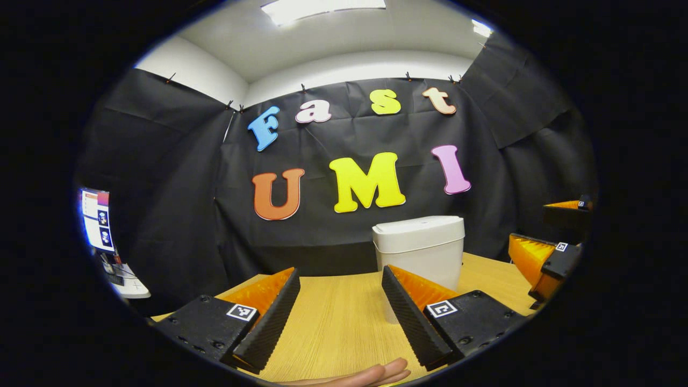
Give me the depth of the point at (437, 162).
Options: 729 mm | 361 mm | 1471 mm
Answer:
729 mm
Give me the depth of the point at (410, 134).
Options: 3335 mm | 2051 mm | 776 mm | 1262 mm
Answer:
776 mm
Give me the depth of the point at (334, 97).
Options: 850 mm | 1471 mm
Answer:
850 mm
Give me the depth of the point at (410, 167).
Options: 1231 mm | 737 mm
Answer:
737 mm
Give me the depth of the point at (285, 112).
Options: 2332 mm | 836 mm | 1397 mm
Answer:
836 mm
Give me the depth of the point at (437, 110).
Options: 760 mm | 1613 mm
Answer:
760 mm
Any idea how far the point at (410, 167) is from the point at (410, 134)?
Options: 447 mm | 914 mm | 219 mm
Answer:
219 mm
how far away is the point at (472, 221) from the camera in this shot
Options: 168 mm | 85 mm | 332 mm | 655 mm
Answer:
655 mm
